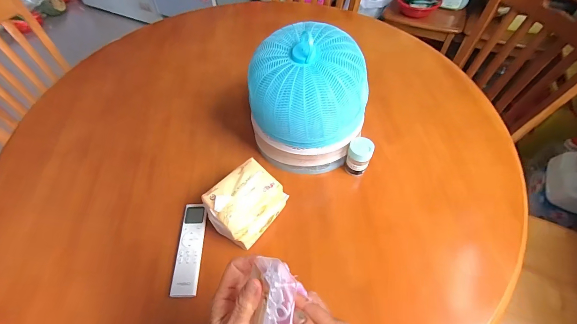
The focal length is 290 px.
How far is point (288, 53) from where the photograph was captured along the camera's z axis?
1.686ft

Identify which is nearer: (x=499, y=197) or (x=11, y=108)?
(x=499, y=197)

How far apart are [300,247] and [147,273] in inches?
11.35

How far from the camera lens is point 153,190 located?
0.62m

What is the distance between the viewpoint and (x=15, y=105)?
104.3 centimetres

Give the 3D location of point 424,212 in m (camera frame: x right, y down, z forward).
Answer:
(0.274, 0.104, 0.593)

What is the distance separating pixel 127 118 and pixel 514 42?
1.17 metres

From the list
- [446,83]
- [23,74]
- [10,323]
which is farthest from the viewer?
[23,74]

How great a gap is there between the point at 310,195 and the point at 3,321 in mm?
581

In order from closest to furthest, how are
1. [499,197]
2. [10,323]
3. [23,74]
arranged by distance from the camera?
[10,323], [499,197], [23,74]

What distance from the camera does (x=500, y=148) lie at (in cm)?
66.9

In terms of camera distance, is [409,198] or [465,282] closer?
[465,282]

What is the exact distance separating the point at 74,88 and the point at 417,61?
961 millimetres

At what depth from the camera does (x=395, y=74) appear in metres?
0.83

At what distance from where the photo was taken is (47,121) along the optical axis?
73.4 cm

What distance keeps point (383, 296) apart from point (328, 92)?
1.196 feet

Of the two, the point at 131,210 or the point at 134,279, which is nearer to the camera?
the point at 134,279

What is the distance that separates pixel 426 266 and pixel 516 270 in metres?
0.16

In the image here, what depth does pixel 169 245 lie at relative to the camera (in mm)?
548

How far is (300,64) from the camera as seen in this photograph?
50.2 cm

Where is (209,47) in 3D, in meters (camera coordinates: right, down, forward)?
(-0.254, -0.366, 0.925)

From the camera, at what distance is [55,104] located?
768mm

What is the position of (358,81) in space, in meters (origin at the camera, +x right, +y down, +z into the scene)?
(0.122, -0.142, 0.514)
